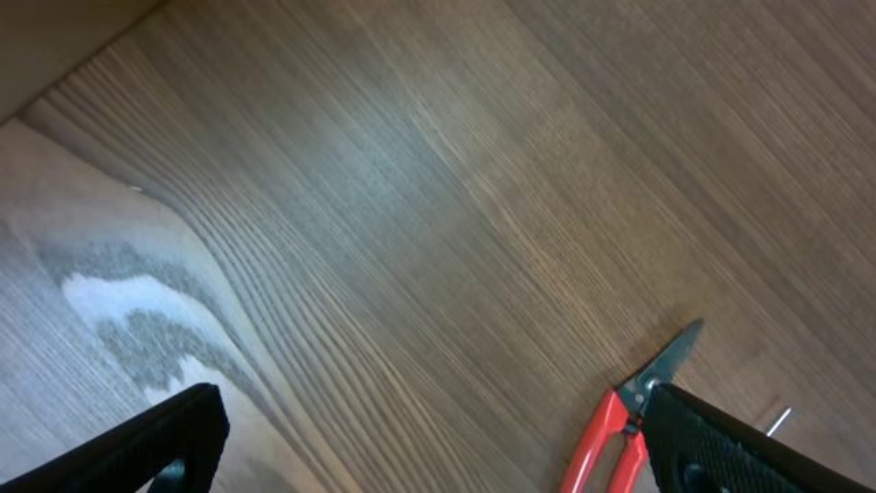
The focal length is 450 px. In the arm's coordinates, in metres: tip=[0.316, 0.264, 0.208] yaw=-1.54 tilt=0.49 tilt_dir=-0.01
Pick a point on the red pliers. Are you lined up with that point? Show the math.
Red pliers: at (619, 415)
Spot straight below the gripper: (431, 306)
Offset right in the picture ≈ 0.131 m
Offset up in the picture ≈ -0.074 m
Picture right, in the arm's axes = (cos(yaw), sin(yaw)) = (cos(-1.54), sin(-1.54)) = (0.031, -1.000)
Picture up, in the arm's axes = (-sin(yaw), cos(yaw)) = (1.000, 0.031)
Move = offset right · picture right + offset up · picture up = 0.131 · (0.031, -1.000) + (-0.074) · (1.000, 0.031) = (-0.070, -0.133) m
Target = tip + move = (0.316, 0.264) + (-0.070, -0.133) = (0.246, 0.131) m
Distance to move = √((-0.070)² + (-0.133)²) = 0.150 m
Lined up (within 0.02 m)? 0.150 ≥ 0.02, so no
